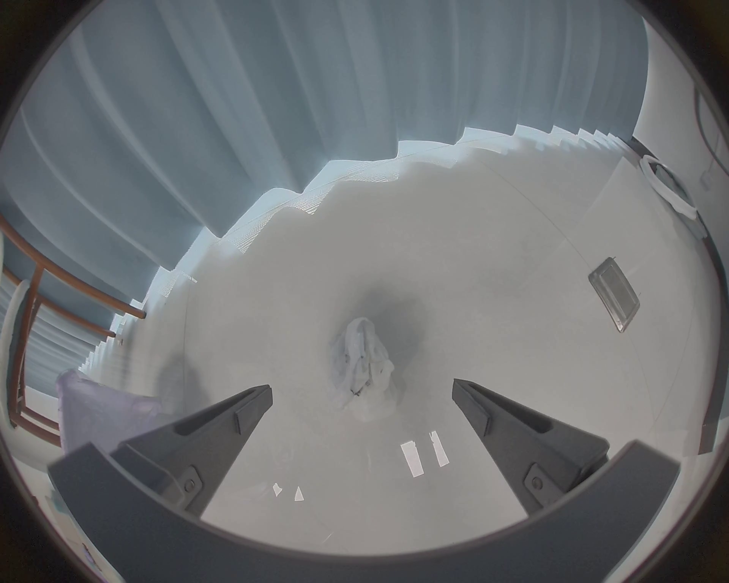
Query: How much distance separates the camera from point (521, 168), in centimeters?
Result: Maybe 36.4 cm.
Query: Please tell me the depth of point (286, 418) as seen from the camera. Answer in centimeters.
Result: 23.6 cm or so.
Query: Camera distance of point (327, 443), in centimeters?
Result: 21.2 cm or so.
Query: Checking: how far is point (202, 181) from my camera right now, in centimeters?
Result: Its depth is about 30.0 cm.
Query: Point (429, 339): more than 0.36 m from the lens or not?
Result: no
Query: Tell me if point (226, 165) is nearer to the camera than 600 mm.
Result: yes
